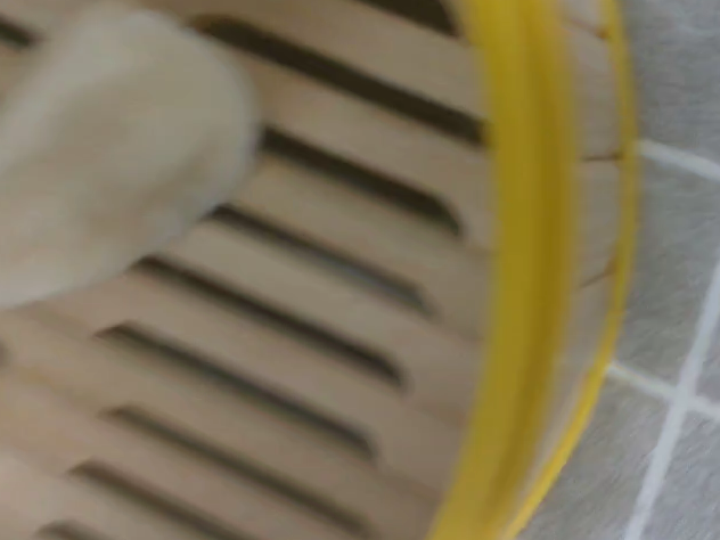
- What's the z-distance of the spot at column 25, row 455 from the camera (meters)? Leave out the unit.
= 0.190
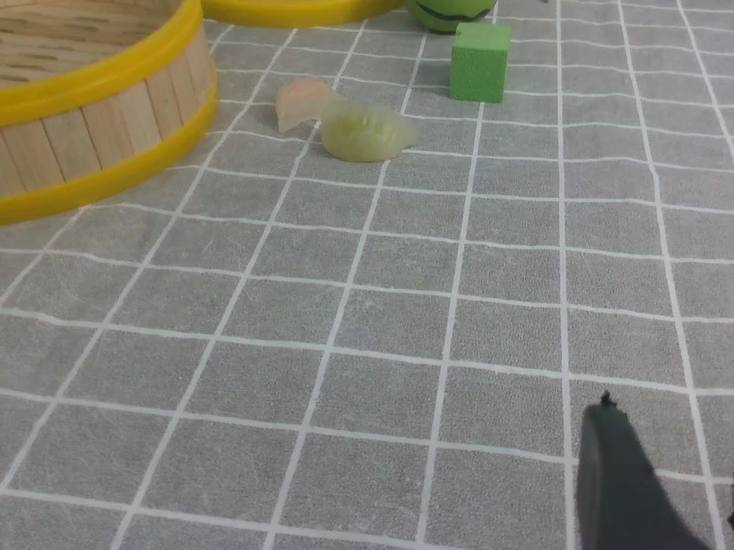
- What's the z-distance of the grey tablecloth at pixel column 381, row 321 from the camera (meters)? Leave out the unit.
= 0.297
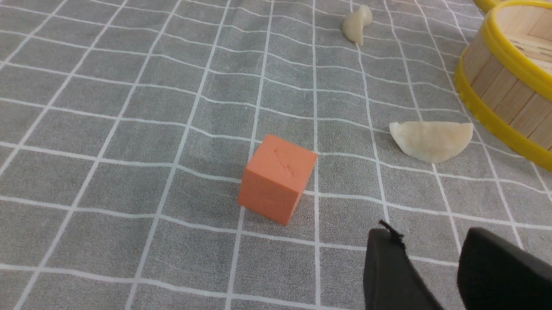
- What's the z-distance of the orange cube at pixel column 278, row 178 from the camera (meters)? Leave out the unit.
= 0.220
